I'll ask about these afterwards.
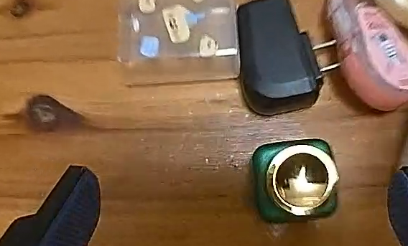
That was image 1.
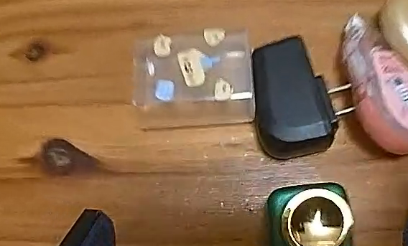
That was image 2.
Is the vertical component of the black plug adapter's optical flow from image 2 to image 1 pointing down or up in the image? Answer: Up.
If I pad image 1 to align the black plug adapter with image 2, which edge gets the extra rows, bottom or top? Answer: Top.
